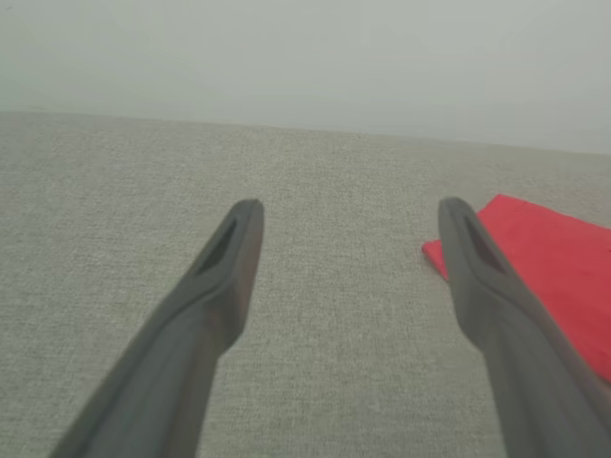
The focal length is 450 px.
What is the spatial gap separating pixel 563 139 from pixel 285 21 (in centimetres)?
44.4

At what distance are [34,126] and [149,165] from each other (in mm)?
139

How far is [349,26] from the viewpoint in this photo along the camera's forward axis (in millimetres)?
528

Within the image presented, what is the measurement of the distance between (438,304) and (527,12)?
1.505 feet

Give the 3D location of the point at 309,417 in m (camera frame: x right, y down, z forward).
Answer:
(0.002, 0.080, 0.198)

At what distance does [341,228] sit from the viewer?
11.53 inches

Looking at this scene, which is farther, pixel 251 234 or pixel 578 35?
pixel 578 35

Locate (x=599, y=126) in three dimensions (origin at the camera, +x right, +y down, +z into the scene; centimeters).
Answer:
(44.3, -15.3, 60.1)

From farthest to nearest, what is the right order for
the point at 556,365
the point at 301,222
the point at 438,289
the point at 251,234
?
the point at 301,222
the point at 438,289
the point at 251,234
the point at 556,365

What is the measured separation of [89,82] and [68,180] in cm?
32.7

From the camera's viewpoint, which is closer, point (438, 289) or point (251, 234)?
point (251, 234)

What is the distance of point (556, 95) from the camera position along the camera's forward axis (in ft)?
1.879

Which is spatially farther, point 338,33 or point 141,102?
point 141,102

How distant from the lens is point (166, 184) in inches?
12.92

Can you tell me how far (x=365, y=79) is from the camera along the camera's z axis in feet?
1.871

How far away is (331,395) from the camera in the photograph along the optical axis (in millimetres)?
205

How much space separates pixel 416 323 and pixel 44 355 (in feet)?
0.576

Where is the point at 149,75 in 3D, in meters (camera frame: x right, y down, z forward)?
(-0.201, -0.199, 0.582)

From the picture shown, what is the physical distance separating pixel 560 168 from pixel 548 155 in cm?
3.0

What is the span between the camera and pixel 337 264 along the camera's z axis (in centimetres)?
26.6

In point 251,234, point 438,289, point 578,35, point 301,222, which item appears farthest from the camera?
point 578,35

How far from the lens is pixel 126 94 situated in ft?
1.968

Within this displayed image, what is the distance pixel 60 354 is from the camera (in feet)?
0.719
